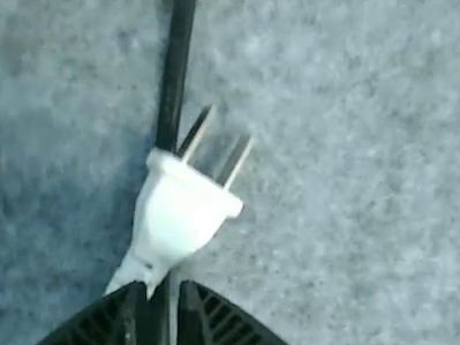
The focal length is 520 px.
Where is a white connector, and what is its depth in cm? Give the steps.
Pixel: (181, 209)
Endpoints: (140, 194), (224, 221)
Apparent size = √((224 − 140)² + (221 − 194)²) = 88 px
Physical size ≈ 2.1 cm
Distance from the camera = focal length × physical size / apparent size = 520 × 2.1 / 88 = 12.4 cm
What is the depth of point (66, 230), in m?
0.13
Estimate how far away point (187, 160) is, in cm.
12.9
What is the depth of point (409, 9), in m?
0.13
